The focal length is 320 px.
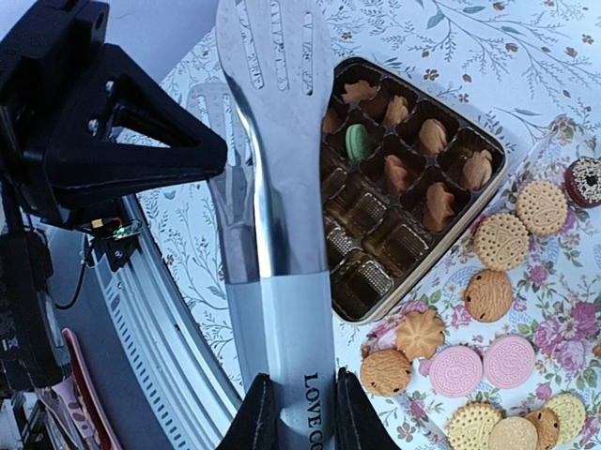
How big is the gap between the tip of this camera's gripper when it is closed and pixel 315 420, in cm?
1.8

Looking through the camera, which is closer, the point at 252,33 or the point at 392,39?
the point at 252,33

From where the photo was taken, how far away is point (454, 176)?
233 mm

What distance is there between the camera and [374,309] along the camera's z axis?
0.214m

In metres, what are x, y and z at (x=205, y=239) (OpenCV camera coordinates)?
(-0.114, 0.020, 0.366)

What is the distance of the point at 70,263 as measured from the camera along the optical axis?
504 millimetres

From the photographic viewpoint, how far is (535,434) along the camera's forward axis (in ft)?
0.517

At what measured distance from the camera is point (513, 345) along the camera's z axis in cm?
20.1

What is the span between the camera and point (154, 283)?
1.270 feet

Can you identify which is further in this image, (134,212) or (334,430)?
(134,212)

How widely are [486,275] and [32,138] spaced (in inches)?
11.45

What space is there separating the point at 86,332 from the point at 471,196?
0.573m

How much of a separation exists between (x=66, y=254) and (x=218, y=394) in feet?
1.484

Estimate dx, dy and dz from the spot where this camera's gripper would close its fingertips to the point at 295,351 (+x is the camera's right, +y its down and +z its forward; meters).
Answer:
(-0.003, -0.019, -0.014)

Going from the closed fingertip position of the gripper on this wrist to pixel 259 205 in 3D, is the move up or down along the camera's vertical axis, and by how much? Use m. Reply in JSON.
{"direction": "up", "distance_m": 0.057}

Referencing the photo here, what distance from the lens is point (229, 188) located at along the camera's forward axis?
13.9 cm

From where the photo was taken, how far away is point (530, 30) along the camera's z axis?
0.255m

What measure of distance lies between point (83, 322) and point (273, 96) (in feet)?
1.838

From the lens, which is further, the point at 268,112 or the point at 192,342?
the point at 192,342

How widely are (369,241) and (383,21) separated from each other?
11.18 inches

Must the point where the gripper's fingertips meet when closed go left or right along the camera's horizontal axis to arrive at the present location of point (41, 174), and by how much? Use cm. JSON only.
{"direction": "left", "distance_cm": 9.8}

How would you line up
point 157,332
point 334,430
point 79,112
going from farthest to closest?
point 157,332
point 79,112
point 334,430

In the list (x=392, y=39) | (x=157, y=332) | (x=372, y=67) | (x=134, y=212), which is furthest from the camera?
(x=134, y=212)

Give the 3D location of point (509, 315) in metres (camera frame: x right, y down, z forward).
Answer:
(0.167, 0.075, 0.213)

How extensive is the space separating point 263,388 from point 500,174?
0.685ft

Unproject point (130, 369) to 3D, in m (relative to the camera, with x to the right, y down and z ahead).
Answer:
(-0.241, 0.206, 0.373)

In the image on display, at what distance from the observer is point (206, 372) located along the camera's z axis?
322 mm
